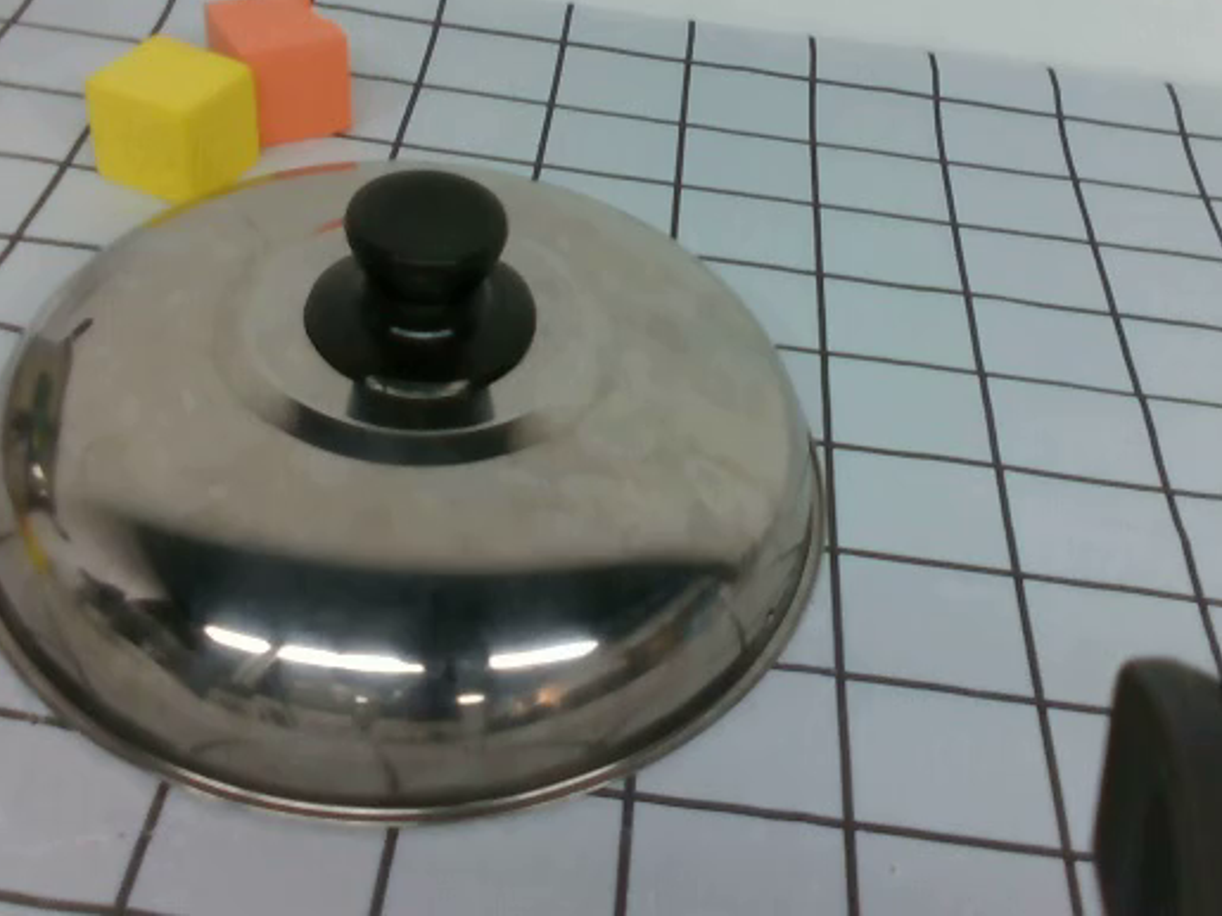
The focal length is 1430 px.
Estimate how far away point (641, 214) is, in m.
0.483
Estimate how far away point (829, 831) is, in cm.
32.0
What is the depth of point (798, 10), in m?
0.585
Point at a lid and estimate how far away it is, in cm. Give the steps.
Position in the image: (390, 499)
Edge pixels: (363, 816), (426, 169)
Span in pixels = √((426 - 363)² + (816 - 169)²) = 650 px
True span ≈ 14.8 cm
Distance from the camera = focal length · true span / span in pixels = 1430 · 14.8 / 650 = 32.6 cm
